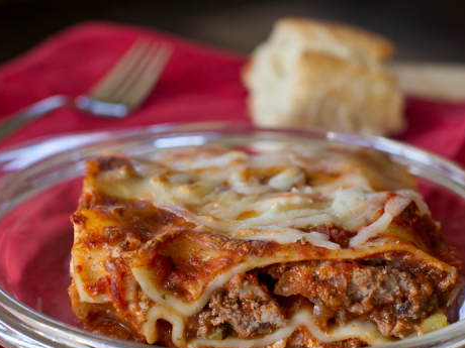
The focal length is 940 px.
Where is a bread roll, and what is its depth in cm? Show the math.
Position in the image: (323, 79)
Opposite edges: (245, 67), (402, 95)
Size in pixels = √((402 - 245)² + (95 - 67)²) = 159 px
True size ≈ 6.4 cm
Depth = focal length × true size / size in pixels = 940 × 6.4 / 159 = 37.8 cm
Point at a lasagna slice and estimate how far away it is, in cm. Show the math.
Position in the image: (258, 251)
Opposite edges: (76, 242), (458, 257)
Size in pixels = √((458 - 76)² + (257 - 242)²) = 382 px
True size ≈ 9.2 cm
Depth = focal length × true size / size in pixels = 940 × 9.2 / 382 = 22.6 cm
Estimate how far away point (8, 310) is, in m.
0.215
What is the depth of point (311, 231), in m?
0.223
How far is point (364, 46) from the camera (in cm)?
38.4
